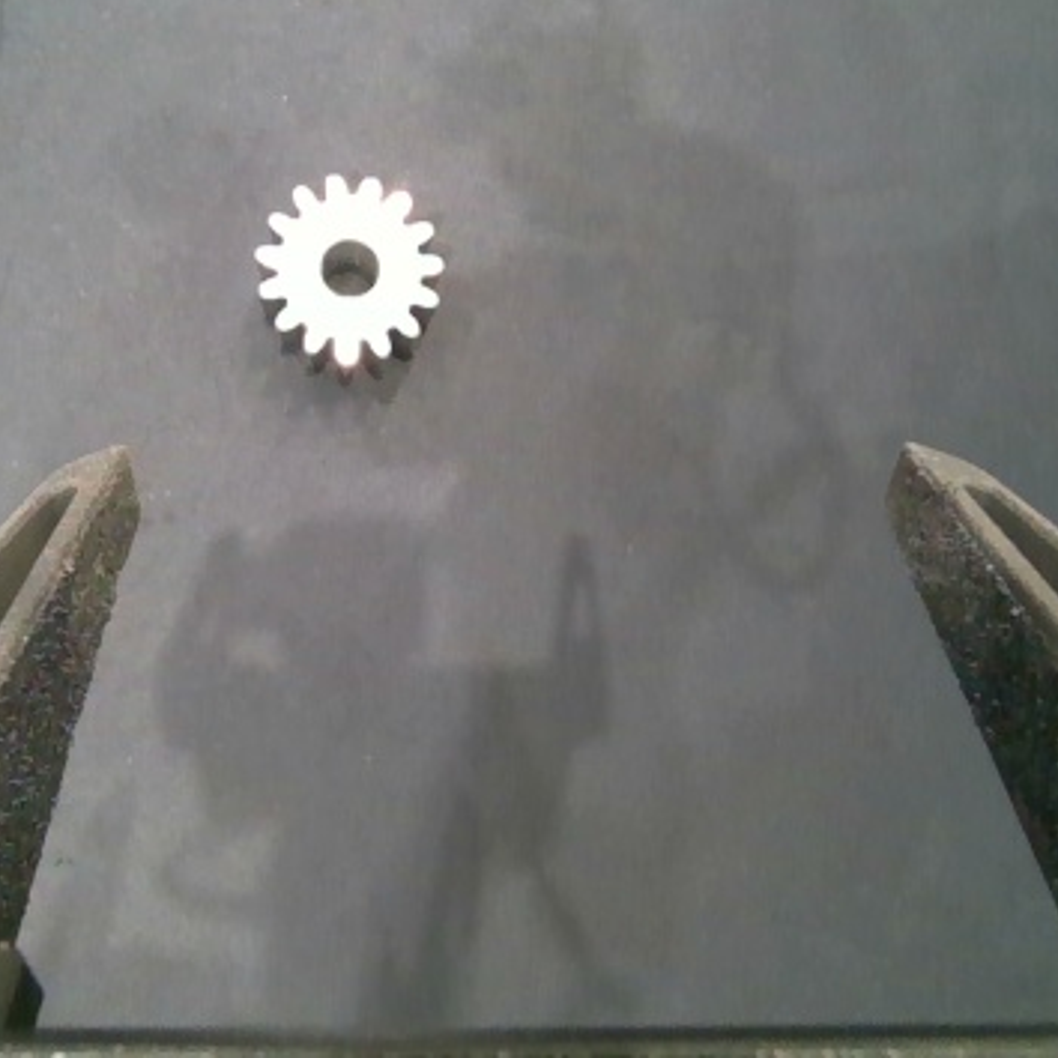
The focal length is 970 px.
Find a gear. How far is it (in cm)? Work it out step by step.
Pixel: (345, 261)
Edges: (267, 301), (429, 239)
Size in pixels = √((429 - 267)² + (301 - 239)²) = 173 px
Actual size ≈ 4.7 cm
Distance from the camera = focal length · actual size / size in pixels = 970 · 4.7 / 173 = 26.4 cm
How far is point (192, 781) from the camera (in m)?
0.28
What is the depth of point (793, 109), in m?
0.30
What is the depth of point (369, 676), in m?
0.29
